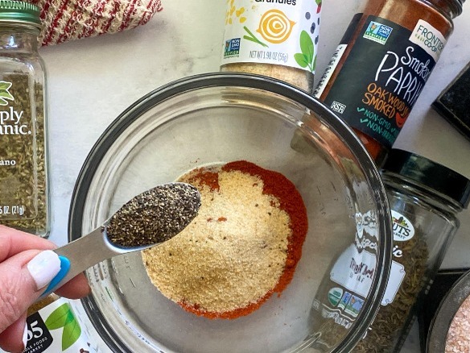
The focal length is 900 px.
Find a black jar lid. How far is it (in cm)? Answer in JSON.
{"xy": [430, 175], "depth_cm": 38.2}
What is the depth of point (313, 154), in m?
0.402
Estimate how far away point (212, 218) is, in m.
0.394
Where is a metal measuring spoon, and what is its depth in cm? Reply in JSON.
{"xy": [121, 234], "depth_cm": 36.1}
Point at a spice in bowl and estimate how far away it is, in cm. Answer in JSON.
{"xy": [232, 242], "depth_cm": 38.9}
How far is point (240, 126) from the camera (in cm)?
40.8
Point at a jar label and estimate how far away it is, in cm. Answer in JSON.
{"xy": [1, 149], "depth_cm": 40.3}
